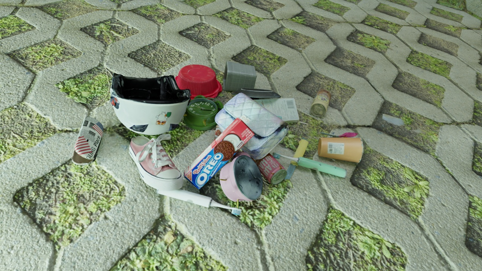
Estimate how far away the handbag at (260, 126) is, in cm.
99.0
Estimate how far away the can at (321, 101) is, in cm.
127.3
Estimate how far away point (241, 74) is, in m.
1.270
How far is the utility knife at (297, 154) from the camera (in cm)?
105.0
